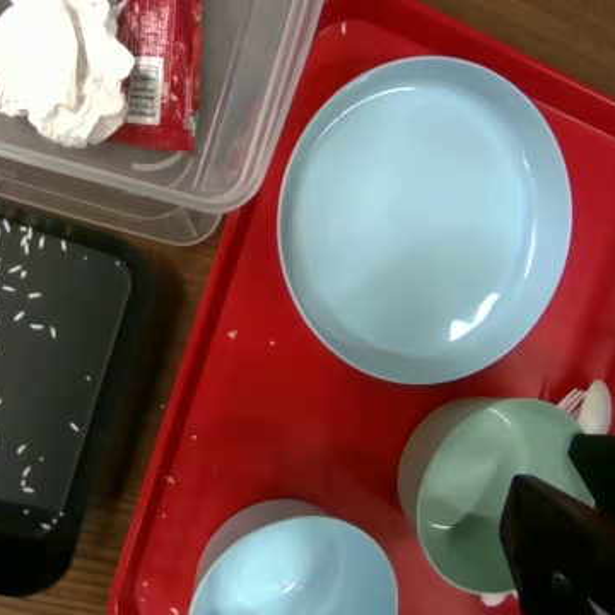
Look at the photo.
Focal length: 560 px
<question>Relative to my fingertips, how far to the side is the red plastic serving tray at (289, 427)? Answer in cm. Roughly is fine.</question>
<answer>Right: 3cm.</answer>
<question>left or right of the jaws: the red wrapper at (159, 24)</question>
<answer>Left.</answer>
